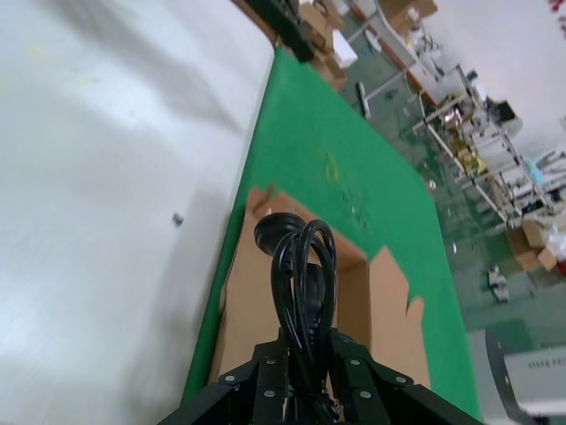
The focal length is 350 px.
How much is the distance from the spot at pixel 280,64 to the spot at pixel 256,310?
0.52 metres
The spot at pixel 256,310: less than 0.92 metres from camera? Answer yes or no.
yes
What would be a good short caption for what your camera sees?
Gripper holding a coiled black cable over a cardboard box
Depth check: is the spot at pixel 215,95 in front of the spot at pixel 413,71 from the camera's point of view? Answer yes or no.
yes
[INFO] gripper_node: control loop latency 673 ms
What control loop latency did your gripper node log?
The gripper node logged a control loop latency of 673 ms.
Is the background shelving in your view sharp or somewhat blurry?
Somewhat blurry
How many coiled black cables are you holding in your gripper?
One
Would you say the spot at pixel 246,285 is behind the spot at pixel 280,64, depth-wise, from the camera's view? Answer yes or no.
no
